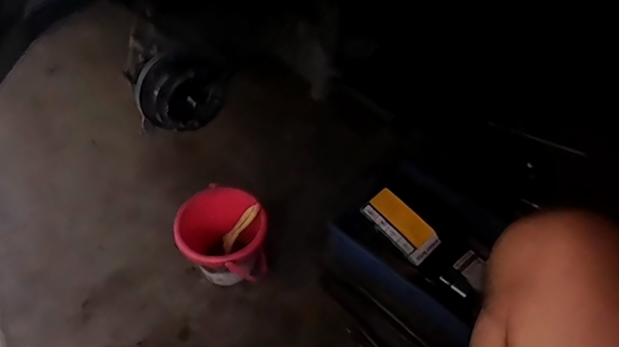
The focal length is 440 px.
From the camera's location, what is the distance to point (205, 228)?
0.788 metres

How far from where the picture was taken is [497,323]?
40.6 centimetres

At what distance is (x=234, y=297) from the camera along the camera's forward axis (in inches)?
31.51

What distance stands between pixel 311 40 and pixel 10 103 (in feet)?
2.740

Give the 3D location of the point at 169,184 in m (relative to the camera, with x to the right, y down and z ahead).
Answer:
(-0.315, 0.025, 0.986)

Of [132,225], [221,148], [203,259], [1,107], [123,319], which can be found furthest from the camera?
[1,107]

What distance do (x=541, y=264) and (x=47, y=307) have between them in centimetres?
79.7

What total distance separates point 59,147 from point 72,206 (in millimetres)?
189

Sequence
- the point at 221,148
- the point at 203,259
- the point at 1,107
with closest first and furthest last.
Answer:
the point at 203,259, the point at 221,148, the point at 1,107

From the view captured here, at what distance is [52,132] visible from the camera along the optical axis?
104.5 cm

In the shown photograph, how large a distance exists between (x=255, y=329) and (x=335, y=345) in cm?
14.0

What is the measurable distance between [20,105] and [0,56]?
767 millimetres

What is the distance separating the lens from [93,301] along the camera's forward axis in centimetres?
79.4

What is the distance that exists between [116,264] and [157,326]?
0.157m

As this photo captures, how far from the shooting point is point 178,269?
841mm

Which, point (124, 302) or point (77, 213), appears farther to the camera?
point (77, 213)

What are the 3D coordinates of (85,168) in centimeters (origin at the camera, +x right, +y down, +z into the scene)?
(-50.1, -1.1, 98.1)

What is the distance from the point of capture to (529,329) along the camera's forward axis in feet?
1.237

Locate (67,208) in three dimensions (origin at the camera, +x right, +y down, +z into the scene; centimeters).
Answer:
(-50.4, 7.2, 91.1)

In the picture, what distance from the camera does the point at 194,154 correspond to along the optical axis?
101.7 cm

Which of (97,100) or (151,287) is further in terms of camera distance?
(97,100)

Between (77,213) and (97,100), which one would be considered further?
(97,100)

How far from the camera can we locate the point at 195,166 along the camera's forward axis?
3.330 feet
